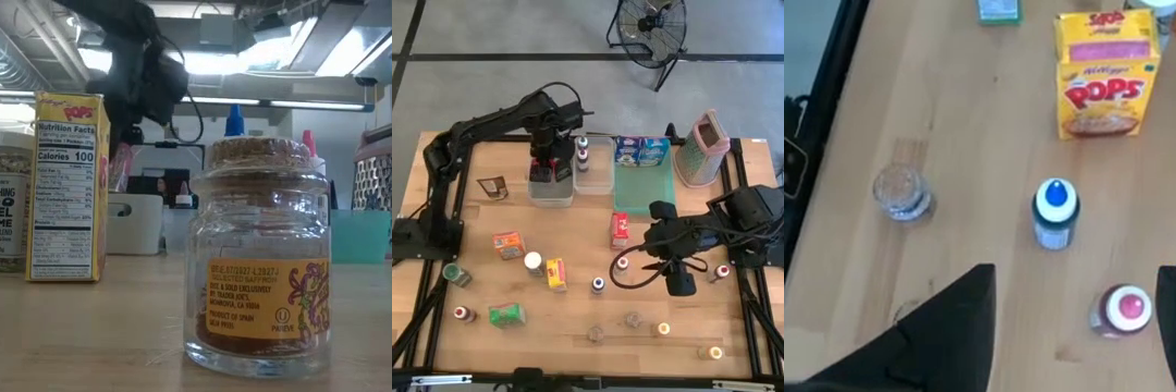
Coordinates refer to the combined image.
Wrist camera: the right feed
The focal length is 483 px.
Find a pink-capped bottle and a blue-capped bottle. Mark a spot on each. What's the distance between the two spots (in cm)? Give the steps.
Pink-capped bottle: pixel (1124, 309), depth ~ 30.0 cm
Blue-capped bottle: pixel (1056, 211), depth ~ 32.3 cm
Offset in the image plane ~ 7.4 cm
Depth offset = 32.3 - 30.0 = 2.3 cm
Straight-line distance = sqrt(offset in the image plane**2 + depth offset**2) = sqrt(7.4**2 + 2.3**2) = 7.7 cm
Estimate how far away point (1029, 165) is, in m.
0.435
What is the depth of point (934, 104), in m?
0.456
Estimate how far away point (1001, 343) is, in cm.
39.0
